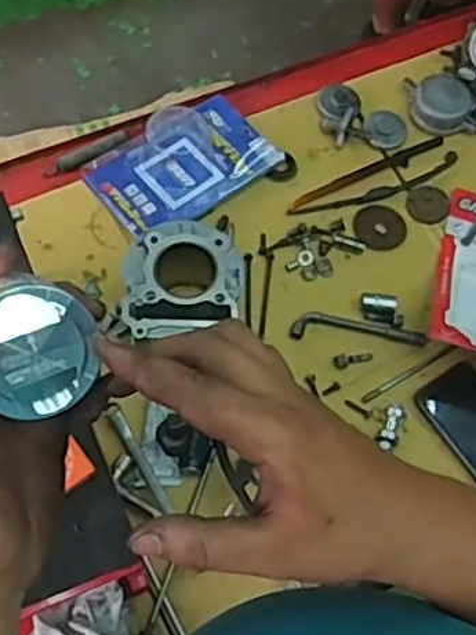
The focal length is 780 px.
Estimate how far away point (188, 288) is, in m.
0.754
